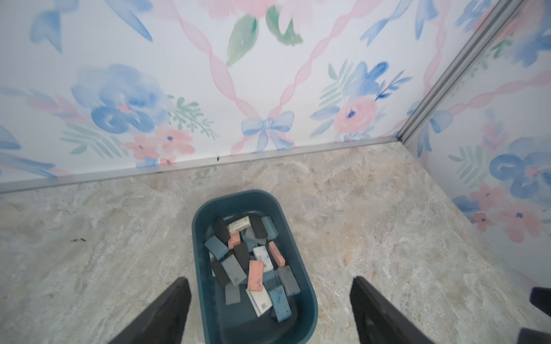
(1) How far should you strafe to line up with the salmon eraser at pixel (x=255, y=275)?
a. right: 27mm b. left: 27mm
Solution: b
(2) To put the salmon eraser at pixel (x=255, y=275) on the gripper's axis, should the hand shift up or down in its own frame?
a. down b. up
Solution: a
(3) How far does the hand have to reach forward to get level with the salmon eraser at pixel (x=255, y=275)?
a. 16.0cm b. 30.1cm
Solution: a
